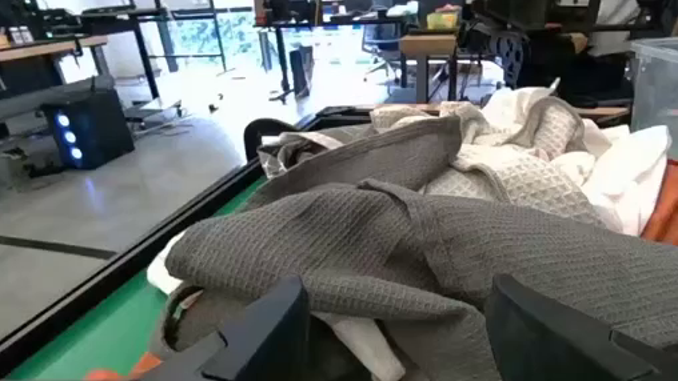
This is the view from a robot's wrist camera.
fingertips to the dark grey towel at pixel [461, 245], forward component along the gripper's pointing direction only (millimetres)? 109
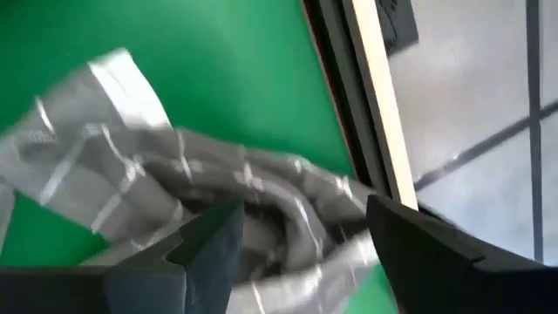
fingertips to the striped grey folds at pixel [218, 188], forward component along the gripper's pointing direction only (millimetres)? 34
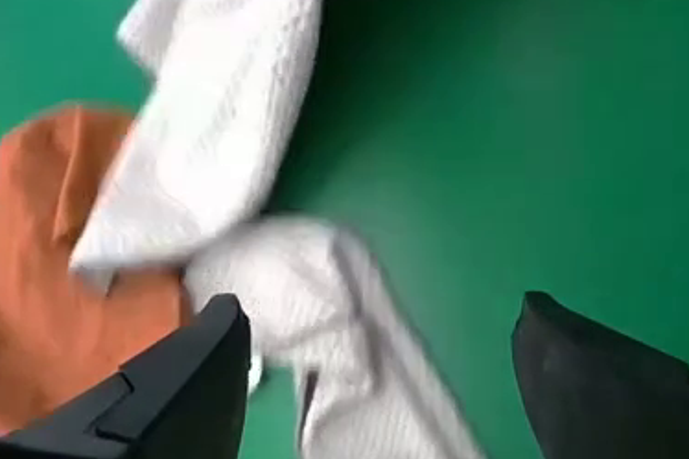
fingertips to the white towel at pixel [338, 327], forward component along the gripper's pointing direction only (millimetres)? 186
